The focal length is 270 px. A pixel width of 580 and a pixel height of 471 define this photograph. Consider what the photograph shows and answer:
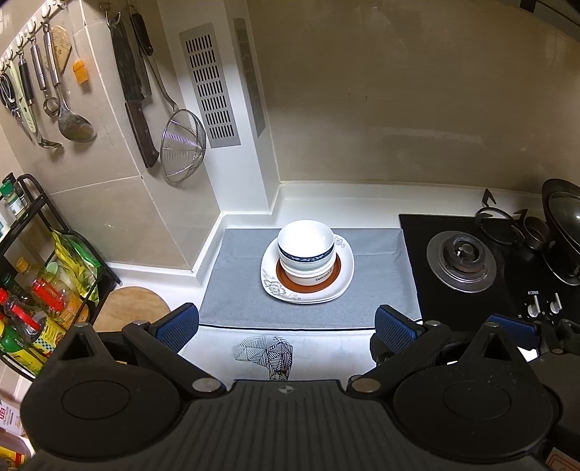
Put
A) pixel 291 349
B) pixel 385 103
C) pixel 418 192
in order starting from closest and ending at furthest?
pixel 291 349, pixel 385 103, pixel 418 192

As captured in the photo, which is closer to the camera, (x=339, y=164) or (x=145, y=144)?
(x=145, y=144)

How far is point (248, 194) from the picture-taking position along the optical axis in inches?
28.30

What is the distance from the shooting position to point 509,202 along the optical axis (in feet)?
2.21

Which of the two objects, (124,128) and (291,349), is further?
(291,349)

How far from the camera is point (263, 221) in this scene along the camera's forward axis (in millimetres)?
760

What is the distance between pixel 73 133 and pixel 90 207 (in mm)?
216

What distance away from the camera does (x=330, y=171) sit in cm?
78.7

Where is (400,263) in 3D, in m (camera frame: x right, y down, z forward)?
(0.277, 0.051, 0.616)

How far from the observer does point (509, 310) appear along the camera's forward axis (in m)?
0.47

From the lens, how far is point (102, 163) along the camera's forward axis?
417mm

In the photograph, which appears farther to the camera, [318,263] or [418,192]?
[418,192]

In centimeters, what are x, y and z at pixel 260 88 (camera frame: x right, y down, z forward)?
(-6.5, -39.8, 61.6)

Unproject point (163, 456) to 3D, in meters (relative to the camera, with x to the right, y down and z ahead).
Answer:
(-0.024, 0.041, 0.036)

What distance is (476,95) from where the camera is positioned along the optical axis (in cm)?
51.4

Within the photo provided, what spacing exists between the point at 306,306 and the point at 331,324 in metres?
0.07

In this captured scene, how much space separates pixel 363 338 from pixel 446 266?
0.28m

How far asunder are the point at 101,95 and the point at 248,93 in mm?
328

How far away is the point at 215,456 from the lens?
39 mm

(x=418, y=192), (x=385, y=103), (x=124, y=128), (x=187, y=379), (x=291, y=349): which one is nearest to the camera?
(x=187, y=379)

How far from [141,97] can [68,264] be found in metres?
0.44

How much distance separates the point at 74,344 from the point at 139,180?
0.45m

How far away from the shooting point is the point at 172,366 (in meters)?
0.07
